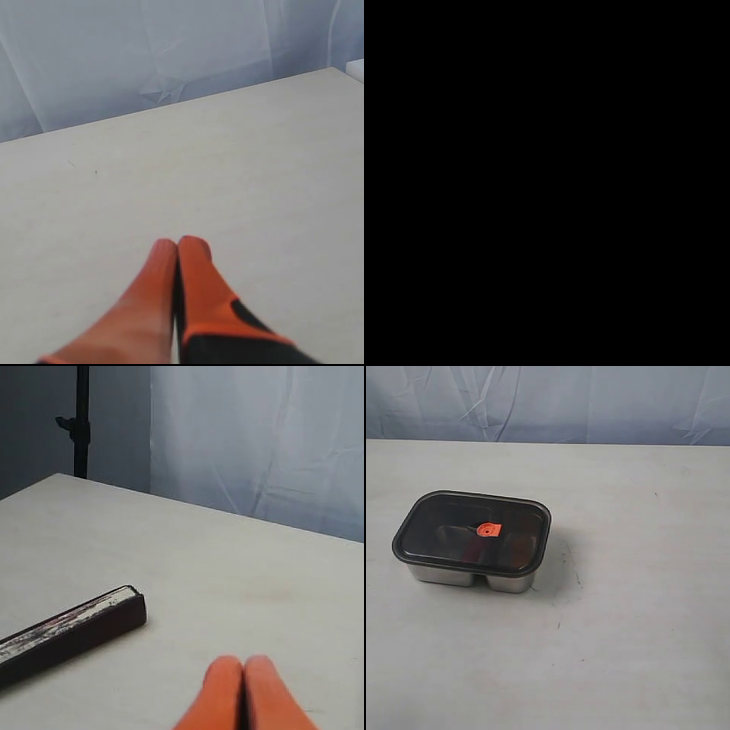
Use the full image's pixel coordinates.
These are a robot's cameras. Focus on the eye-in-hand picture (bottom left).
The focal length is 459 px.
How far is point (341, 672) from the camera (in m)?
0.431
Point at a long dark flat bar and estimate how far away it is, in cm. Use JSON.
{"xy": [38, 642], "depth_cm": 36.8}
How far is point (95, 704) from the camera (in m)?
0.356
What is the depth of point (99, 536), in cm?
59.1
